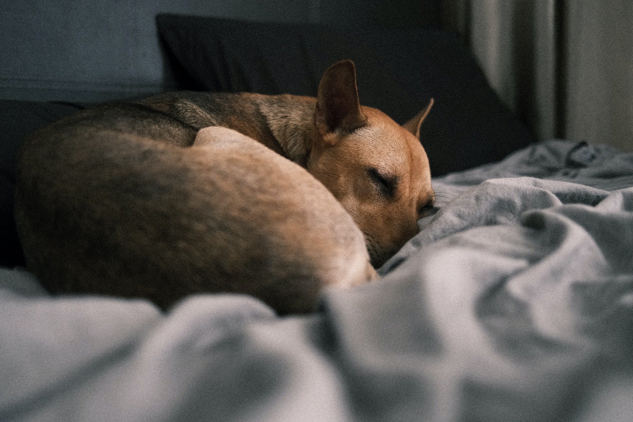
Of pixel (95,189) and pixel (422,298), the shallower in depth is pixel (422,298).
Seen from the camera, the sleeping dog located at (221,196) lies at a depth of 645 mm.
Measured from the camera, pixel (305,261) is 618 mm away.
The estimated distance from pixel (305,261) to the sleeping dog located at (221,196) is 133 mm.
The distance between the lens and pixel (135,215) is 634 mm.
